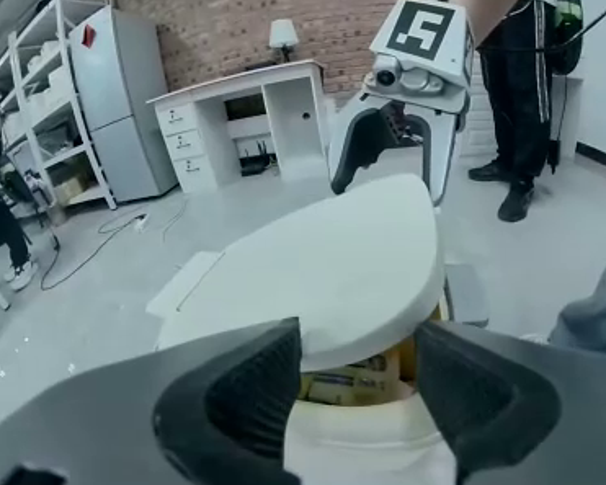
Work out how far the spot at pixel column 240, row 126 is from the camera's viewpoint.
A. 6.6ft B. 13.2ft
A. 6.6ft

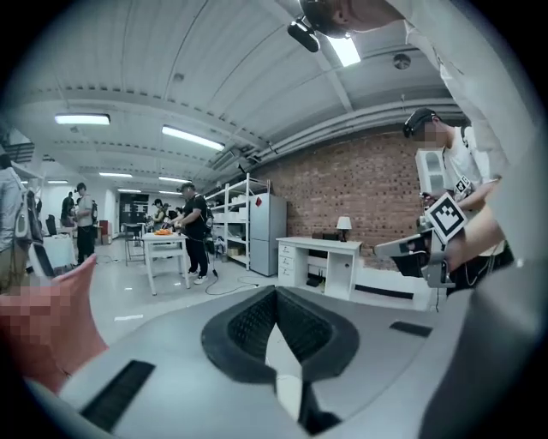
Work out how far the spot at pixel column 186, row 274 is from the camera's viewpoint.
A. 5.4ft B. 2.8ft C. 10.6ft D. 20.8ft
A. 5.4ft

